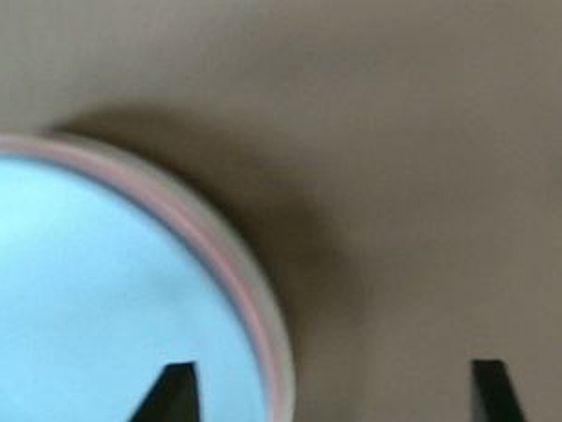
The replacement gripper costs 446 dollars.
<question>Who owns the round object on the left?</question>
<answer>Can't tell from the photo</answer>
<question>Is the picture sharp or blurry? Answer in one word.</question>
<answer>Blurry</answer>
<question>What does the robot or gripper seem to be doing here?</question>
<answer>The gripper seems to be reaching toward a round object, perhaps to pick it up.</answer>
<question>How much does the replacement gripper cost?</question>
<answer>The replacement gripper costs 446 dollars.</answer>
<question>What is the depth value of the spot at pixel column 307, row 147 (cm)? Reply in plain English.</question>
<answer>Roughly 28.2cm.</answer>
